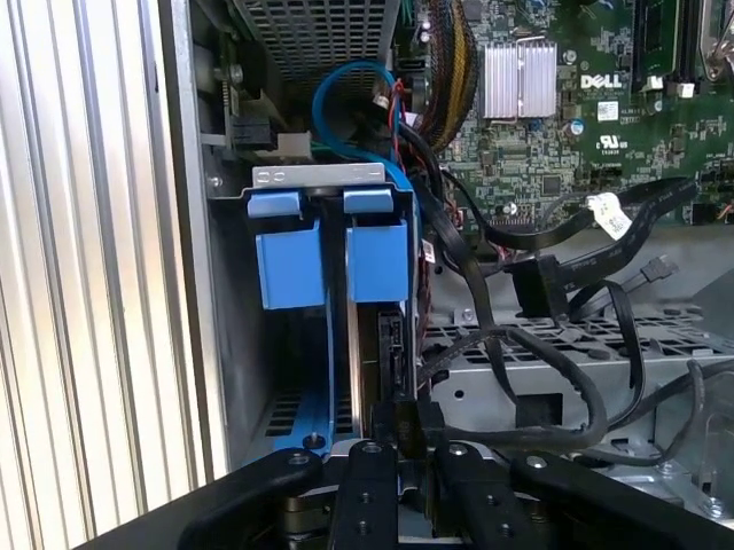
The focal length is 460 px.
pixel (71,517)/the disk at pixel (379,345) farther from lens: Pixel (71,517).
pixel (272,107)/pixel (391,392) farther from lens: Pixel (272,107).
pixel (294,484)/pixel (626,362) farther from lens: Pixel (626,362).
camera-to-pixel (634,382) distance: 8.7 in.
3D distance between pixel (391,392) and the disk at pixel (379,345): 0.7 in.
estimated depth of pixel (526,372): 8.8 in.
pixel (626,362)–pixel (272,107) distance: 8.2 in.
